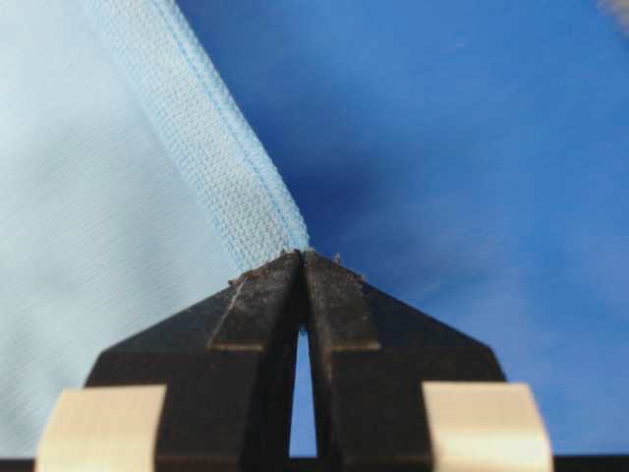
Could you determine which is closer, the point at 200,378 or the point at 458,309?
the point at 200,378

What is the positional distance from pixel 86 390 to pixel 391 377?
0.037 meters

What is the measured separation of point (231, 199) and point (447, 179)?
87mm

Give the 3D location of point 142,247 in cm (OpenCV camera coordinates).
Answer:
(-4.9, 0.1, 18.8)

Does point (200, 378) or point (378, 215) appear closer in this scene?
point (200, 378)

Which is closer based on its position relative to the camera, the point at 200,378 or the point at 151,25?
the point at 200,378

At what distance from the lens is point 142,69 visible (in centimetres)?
17.3

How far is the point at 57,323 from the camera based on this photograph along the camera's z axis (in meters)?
0.188

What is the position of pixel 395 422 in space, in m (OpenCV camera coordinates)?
(0.010, 0.021, 0.076)

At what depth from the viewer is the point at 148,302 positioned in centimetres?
18.7

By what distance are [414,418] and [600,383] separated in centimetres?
16.0

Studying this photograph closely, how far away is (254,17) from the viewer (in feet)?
0.726

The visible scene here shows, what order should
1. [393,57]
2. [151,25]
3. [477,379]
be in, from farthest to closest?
1. [393,57]
2. [151,25]
3. [477,379]

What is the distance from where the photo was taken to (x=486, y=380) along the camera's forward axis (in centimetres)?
7.9

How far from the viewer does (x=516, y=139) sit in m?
0.223

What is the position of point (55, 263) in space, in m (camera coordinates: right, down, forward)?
(-0.075, 0.005, 0.189)

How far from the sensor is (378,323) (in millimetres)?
100

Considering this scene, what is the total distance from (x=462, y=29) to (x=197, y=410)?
19.1cm

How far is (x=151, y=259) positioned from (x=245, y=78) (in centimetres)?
7.3

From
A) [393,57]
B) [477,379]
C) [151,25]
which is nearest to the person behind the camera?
[477,379]

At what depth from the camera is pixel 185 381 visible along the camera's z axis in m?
0.079

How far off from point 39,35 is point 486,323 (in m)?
0.166

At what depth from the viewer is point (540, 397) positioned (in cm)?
20.9
